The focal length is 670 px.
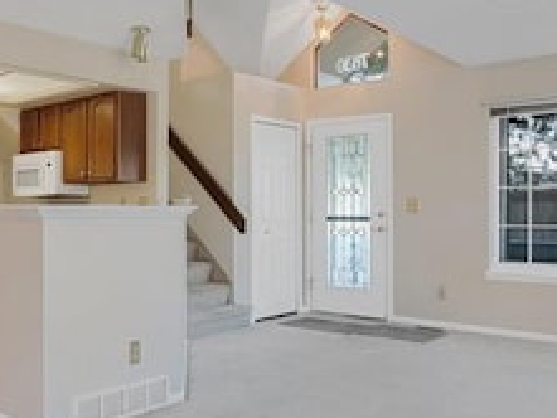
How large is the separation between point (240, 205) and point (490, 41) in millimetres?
2543

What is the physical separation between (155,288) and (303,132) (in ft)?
12.0

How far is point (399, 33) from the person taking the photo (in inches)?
235

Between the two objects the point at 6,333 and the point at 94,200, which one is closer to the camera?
the point at 6,333

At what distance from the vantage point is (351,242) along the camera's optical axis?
6.84m

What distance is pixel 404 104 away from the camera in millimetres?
6450

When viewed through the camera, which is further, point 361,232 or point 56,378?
point 361,232

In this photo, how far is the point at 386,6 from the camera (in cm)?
539

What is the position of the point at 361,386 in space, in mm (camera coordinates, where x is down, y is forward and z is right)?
(1091, 4220, 490)

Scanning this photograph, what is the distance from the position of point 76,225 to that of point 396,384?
2.25 m

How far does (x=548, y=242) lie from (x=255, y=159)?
2651mm

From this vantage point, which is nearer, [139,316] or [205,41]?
[139,316]

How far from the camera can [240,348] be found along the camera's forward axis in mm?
5248

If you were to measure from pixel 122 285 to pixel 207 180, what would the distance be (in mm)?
2908

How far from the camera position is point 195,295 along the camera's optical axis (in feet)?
19.7

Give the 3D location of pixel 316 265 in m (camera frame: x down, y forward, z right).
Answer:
(0.58, 6.96, 0.35)

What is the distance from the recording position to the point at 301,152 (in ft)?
23.1

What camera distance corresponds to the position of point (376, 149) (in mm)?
6632

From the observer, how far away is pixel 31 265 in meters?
3.20

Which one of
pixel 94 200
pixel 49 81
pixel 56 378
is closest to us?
pixel 56 378

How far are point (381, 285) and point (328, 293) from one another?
1.93 ft

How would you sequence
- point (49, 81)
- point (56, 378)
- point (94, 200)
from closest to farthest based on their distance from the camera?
point (56, 378)
point (49, 81)
point (94, 200)

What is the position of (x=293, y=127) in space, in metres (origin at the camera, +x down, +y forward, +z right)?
(-0.84, 6.96, 0.12)
